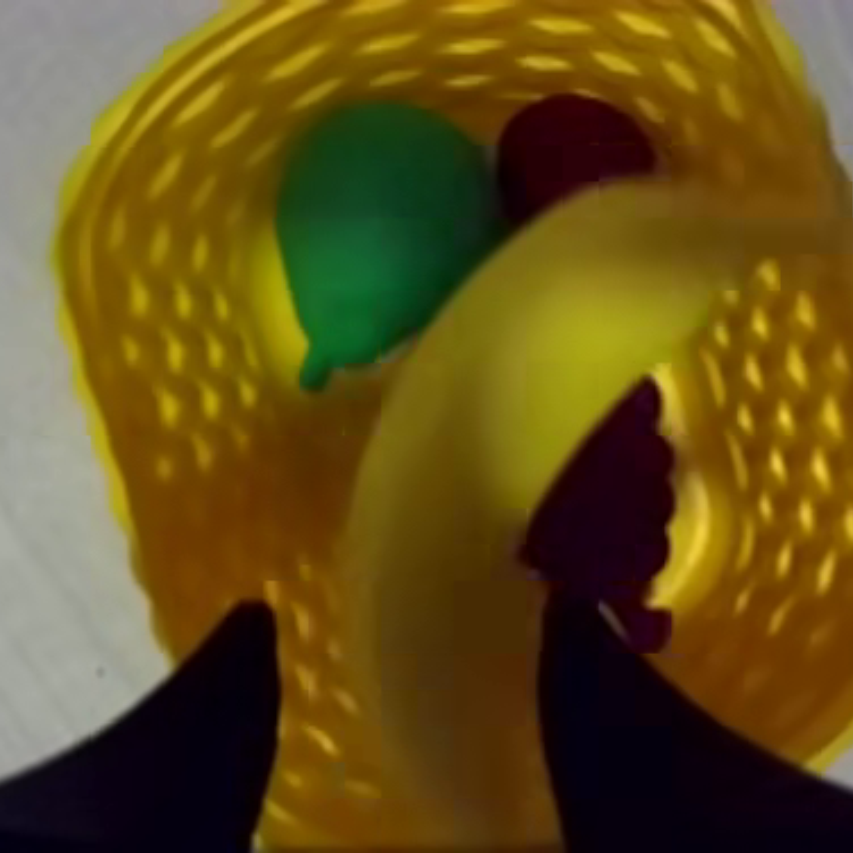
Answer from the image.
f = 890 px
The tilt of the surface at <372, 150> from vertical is 77°.
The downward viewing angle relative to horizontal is 85°.
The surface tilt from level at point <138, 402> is 79°.
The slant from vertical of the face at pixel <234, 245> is 23°.
